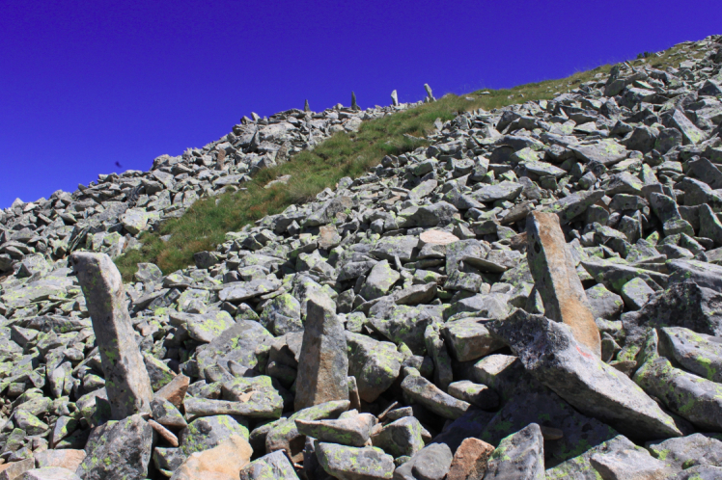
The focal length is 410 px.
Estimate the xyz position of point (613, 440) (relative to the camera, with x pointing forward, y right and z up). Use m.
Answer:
(2.77, 1.74, -1.38)

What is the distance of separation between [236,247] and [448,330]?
26.8 ft

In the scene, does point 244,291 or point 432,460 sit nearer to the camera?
point 432,460

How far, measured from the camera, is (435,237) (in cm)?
735

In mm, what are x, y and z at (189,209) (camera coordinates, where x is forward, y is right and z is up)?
(16384, -6832, 1211)

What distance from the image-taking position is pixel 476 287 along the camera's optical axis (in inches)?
213

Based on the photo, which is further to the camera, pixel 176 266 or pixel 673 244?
pixel 176 266

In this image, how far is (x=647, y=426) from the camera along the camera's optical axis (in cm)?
277

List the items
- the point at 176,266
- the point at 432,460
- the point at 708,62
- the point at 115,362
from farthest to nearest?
1. the point at 708,62
2. the point at 176,266
3. the point at 115,362
4. the point at 432,460

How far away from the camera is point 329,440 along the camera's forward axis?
3303 mm

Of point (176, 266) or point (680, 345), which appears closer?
point (680, 345)

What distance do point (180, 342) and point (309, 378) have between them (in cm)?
284

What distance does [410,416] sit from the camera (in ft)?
11.5

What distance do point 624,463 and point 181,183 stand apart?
826 inches

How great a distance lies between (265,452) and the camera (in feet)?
12.5

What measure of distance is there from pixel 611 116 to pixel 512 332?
13359 mm

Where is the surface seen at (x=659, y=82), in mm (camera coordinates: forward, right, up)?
(15313, 11234, 5934)

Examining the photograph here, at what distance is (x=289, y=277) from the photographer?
787 cm

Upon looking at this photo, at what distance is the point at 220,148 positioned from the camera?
24.5m

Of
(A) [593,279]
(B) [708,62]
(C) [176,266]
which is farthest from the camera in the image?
(B) [708,62]

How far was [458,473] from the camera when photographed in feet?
9.12

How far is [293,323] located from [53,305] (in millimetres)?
7147

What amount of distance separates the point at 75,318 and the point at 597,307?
360 inches
